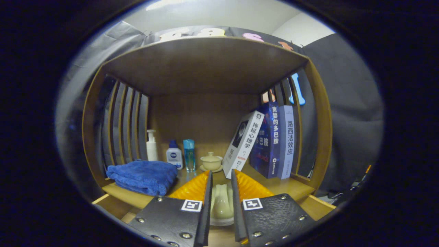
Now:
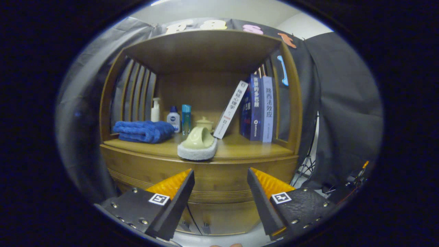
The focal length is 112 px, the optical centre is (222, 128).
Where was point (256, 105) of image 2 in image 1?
[275, 141]
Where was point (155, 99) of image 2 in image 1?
[149, 131]
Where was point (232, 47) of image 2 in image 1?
[245, 66]
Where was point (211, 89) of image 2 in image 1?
[215, 115]
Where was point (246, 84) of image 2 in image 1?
[262, 115]
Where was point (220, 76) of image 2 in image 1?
[225, 99]
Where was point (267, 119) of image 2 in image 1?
[287, 156]
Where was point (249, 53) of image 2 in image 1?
[263, 73]
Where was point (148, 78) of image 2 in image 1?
[139, 103]
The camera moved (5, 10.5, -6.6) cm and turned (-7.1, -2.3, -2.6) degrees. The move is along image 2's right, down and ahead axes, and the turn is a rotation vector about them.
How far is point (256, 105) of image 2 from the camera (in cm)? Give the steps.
Match in image 1: (275, 141)
Lens distortion: too large to triangulate
Depth by eye ≈ 36.2 cm
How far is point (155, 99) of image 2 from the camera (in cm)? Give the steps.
Match in image 1: (149, 131)
Lens distortion: too large to triangulate
Depth by eye ≈ 44.7 cm
